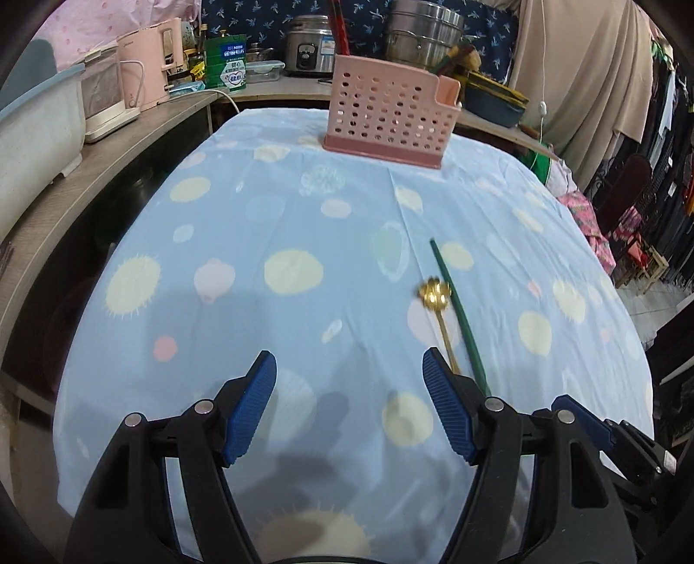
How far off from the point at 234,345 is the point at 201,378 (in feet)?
0.106

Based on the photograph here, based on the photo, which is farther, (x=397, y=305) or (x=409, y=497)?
(x=397, y=305)

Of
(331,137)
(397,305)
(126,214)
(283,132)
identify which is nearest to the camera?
(397,305)

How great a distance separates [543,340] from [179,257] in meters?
0.333

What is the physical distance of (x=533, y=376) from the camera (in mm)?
169

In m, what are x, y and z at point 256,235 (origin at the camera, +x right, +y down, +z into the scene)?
(-0.080, -0.041, 0.223)

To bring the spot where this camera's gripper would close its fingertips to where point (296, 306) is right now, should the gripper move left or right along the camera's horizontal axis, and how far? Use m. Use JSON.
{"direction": "left", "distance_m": 0.036}

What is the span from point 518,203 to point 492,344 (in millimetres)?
280

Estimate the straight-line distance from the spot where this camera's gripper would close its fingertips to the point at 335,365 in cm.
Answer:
3.8

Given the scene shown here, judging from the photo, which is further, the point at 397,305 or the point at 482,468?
the point at 397,305

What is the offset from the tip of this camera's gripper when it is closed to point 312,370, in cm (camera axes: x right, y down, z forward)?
(-2.1, 2.1, 2.9)

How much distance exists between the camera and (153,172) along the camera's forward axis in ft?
1.526

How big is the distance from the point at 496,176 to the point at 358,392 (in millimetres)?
433

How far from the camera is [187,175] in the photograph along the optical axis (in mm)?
274

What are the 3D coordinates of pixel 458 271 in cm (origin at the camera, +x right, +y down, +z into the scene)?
(10.1, -0.9, 23.0)

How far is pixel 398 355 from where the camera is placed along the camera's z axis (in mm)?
173

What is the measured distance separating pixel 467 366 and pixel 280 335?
0.435 ft

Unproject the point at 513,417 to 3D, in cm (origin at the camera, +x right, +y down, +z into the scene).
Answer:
(5.2, 4.3, 6.4)

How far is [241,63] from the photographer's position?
51.5cm

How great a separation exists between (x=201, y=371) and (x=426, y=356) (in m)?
0.135

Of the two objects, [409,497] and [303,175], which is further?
[303,175]

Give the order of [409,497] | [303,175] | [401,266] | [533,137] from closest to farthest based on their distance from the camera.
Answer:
[409,497], [401,266], [303,175], [533,137]

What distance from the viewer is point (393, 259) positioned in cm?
22.8

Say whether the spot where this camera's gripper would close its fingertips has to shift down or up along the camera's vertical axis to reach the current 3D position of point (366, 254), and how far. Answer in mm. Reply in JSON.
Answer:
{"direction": "up", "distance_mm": 58}

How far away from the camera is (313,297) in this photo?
192mm

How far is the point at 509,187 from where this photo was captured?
377 mm

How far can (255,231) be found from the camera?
8.90 inches
